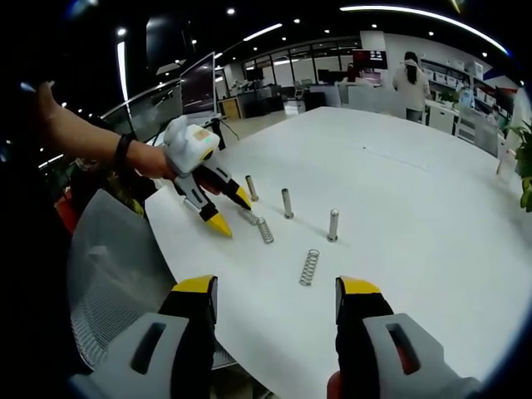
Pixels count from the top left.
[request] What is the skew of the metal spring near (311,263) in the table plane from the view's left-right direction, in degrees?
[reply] 65
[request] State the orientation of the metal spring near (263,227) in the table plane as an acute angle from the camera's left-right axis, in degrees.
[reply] 71
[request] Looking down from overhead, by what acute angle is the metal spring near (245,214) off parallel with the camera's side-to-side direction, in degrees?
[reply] 51
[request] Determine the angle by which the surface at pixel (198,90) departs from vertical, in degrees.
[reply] 12
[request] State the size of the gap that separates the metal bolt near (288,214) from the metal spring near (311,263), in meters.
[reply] 0.084
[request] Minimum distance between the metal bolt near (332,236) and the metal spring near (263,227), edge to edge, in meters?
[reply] 0.084
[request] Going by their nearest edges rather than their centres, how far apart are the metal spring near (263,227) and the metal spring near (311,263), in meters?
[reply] 0.063
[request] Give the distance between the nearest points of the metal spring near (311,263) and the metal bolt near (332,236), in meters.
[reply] 0.029
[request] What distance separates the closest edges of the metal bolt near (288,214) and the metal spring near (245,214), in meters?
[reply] 0.048
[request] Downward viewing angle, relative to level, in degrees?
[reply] 38
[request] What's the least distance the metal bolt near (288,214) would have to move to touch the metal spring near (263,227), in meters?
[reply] 0.036
